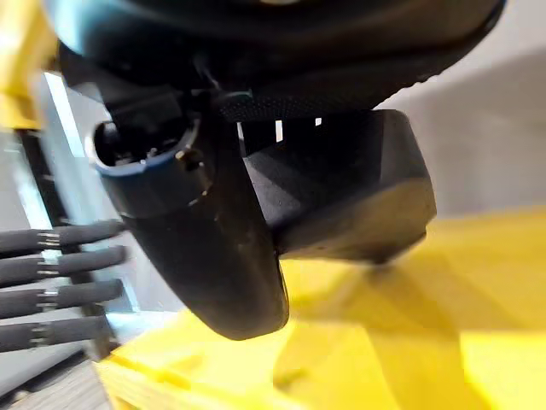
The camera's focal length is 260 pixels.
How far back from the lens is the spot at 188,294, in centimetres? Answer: 6.8cm
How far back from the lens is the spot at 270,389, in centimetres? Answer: 10.3cm
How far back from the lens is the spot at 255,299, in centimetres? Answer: 8.2cm
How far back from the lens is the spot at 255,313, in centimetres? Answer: 8.6cm
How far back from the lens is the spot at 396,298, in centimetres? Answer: 12.7cm
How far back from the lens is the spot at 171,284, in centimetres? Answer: 6.3cm
